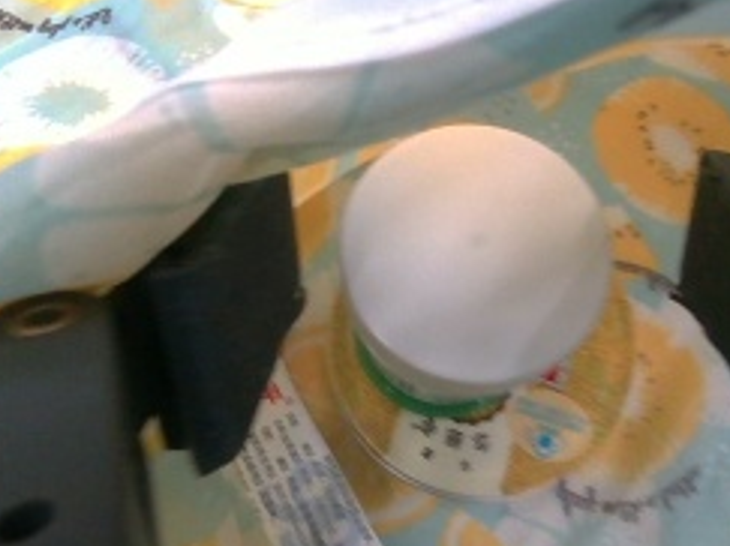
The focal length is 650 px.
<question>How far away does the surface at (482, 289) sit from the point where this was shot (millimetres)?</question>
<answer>103</answer>
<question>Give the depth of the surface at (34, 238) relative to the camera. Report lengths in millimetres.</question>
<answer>76</answer>
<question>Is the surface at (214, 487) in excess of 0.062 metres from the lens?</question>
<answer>Yep.</answer>
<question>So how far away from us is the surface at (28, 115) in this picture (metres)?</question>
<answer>0.185</answer>
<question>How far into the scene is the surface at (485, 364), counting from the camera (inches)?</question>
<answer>4.0</answer>
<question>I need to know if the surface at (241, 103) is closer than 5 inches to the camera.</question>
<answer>Yep.</answer>
